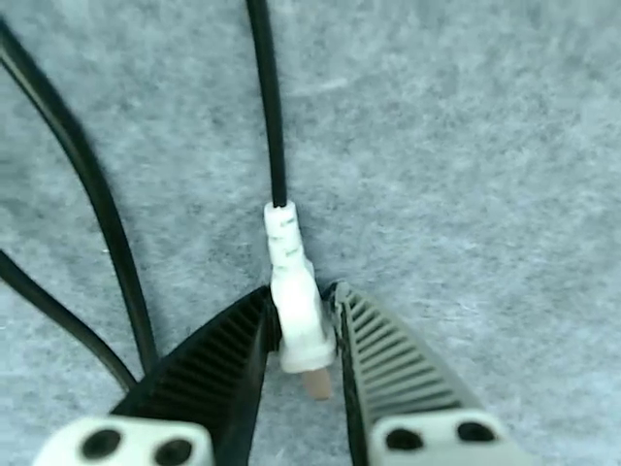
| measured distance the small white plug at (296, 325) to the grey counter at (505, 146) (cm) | 7.3 |
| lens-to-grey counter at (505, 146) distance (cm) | 11.4 |
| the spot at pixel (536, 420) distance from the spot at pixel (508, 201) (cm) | 10.2 |
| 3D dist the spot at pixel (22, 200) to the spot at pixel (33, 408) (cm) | 9.5 |
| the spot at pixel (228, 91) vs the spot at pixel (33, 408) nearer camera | spot at pixel (228, 91) |
